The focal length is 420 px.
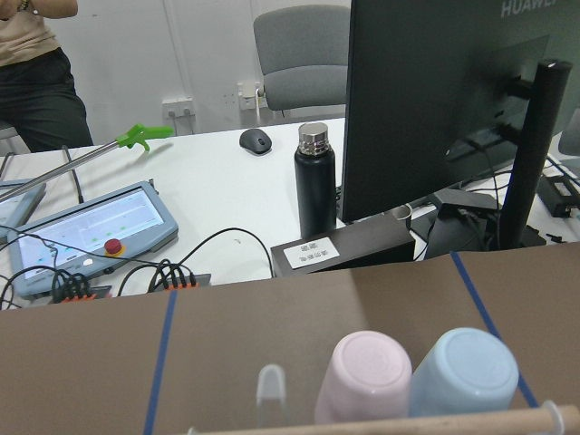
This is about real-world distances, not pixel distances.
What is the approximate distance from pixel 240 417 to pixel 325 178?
395mm

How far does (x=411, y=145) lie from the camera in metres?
0.579

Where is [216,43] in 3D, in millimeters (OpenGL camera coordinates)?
(-393, 907, -2195)

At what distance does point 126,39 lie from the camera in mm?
2132

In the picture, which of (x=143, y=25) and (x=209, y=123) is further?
(x=209, y=123)

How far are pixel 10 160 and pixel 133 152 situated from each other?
349mm

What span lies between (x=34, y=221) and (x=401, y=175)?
73.5 centimetres

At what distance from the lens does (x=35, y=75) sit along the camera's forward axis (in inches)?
55.08

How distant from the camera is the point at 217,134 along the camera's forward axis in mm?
1178

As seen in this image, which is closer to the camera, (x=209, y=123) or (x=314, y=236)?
(x=314, y=236)

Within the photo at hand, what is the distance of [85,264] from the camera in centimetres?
74.7

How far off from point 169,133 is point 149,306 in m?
0.676

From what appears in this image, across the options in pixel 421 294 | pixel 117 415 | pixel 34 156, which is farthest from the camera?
pixel 34 156

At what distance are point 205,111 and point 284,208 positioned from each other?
1.711 meters

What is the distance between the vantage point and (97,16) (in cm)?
204.9

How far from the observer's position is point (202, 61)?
7.365 ft

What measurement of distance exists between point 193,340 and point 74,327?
16.6 cm

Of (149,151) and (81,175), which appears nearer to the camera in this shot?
(81,175)

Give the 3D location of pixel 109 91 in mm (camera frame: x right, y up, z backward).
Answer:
(-990, 676, -2280)

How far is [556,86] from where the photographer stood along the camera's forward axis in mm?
529

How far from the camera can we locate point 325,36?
1819 millimetres

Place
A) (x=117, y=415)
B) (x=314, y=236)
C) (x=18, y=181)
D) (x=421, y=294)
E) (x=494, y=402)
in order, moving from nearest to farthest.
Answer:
(x=494, y=402), (x=117, y=415), (x=421, y=294), (x=314, y=236), (x=18, y=181)

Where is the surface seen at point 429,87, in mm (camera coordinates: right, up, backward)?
(174, 163, -529)
